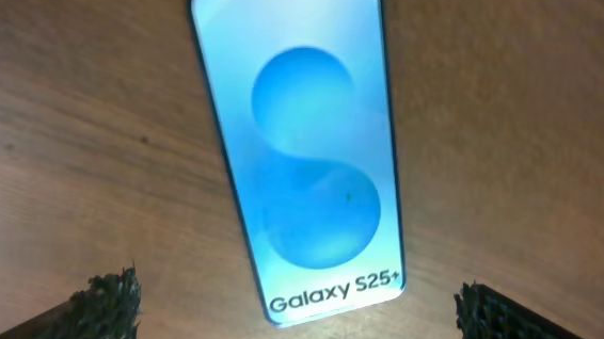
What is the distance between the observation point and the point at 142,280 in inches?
6.45

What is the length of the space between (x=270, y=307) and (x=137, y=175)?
0.293 ft

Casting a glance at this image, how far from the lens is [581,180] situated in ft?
0.643

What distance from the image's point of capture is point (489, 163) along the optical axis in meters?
0.181

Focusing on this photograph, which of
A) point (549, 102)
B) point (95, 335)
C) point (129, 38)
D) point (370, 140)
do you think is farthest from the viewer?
point (549, 102)

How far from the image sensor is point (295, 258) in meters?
0.167

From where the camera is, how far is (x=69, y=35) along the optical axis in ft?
0.434

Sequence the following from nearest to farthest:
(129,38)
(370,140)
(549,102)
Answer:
(129,38)
(370,140)
(549,102)

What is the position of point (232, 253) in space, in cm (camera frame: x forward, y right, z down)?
(16.8, -3.4, 4.1)

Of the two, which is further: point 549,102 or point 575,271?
point 575,271

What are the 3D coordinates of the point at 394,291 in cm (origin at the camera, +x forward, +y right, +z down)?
(18.1, 4.9, 6.5)

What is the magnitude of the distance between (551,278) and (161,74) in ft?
0.817

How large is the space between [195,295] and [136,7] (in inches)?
5.15

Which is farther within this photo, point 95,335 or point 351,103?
point 351,103

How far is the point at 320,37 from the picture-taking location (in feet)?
0.464

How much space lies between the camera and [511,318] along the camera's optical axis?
7.6 centimetres

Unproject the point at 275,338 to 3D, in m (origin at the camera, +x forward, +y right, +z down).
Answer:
(0.187, -0.014, 0.092)

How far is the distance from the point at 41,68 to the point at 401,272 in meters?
0.184

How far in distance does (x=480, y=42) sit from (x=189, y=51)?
13.2 cm

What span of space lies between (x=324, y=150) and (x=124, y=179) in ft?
0.289

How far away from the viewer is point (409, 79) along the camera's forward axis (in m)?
0.161

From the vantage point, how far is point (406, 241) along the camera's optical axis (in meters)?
0.185

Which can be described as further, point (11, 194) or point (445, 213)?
point (445, 213)
